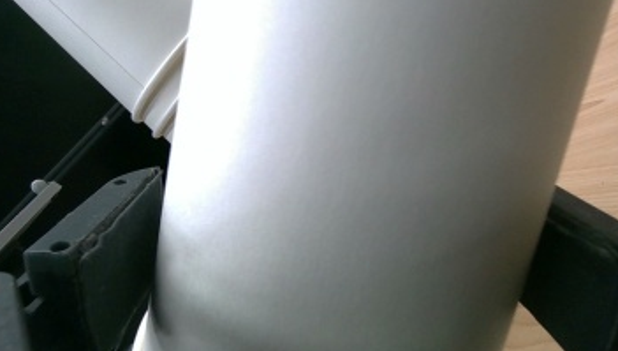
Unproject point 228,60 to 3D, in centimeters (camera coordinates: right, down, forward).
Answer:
(-1.2, -1.7, 5.5)

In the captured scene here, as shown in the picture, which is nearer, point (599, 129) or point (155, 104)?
point (155, 104)

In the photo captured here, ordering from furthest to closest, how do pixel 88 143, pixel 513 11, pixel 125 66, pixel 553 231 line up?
1. pixel 88 143
2. pixel 125 66
3. pixel 553 231
4. pixel 513 11

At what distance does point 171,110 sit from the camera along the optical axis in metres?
0.19

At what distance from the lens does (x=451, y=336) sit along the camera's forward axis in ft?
0.21

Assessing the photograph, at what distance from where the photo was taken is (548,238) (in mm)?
76

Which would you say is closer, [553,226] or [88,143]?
[553,226]

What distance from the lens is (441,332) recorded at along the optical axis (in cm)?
6.4

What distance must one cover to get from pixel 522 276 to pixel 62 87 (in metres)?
1.40

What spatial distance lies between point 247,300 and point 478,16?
0.172ft

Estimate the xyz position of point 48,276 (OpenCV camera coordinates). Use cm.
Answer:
(-4.1, 1.6, 5.9)

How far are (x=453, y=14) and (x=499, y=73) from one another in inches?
0.41

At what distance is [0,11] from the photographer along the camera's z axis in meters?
1.05

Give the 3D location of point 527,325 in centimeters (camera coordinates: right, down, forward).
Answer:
(12.3, 8.5, 22.4)

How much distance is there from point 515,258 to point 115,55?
0.20 m

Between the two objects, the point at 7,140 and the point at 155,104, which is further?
the point at 7,140

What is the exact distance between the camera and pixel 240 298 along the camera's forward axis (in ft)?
0.20

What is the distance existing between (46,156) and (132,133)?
27.2 cm

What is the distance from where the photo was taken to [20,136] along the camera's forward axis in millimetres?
1093

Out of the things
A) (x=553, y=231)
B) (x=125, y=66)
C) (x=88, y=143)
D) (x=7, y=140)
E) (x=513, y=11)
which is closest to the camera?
(x=513, y=11)

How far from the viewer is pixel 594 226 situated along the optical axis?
7.0 centimetres

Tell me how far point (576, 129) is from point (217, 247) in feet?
1.01

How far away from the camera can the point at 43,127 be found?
113.2 centimetres
